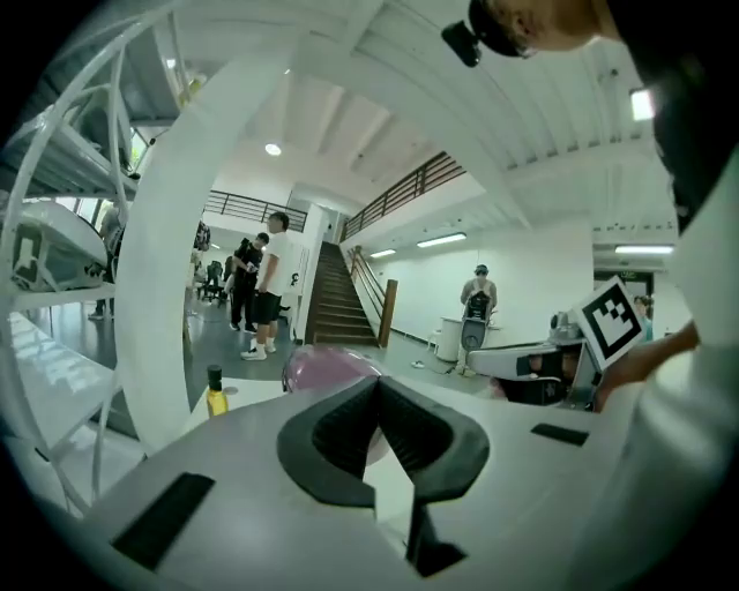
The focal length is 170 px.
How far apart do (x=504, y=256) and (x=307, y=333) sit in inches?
137.01

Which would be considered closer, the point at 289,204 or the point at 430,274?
the point at 430,274

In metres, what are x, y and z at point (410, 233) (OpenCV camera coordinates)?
(0.886, -1.437, 4.023)

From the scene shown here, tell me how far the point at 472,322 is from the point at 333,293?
9.567 ft

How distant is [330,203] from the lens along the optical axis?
652.5 cm

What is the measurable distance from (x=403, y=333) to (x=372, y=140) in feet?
20.231

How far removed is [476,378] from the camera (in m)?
2.090

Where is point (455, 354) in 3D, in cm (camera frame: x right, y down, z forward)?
(142.2, 107.5, 277.5)

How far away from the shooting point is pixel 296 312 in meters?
2.566

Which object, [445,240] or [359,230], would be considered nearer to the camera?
[445,240]

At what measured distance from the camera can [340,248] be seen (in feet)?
20.330

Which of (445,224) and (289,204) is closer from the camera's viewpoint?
(445,224)

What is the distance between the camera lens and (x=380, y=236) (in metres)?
4.073

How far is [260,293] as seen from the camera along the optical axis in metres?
1.629

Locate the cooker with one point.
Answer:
[321, 366]

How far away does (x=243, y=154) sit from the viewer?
13.994 feet

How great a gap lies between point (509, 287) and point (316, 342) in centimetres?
326.3

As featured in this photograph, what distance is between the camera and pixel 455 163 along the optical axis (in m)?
2.452
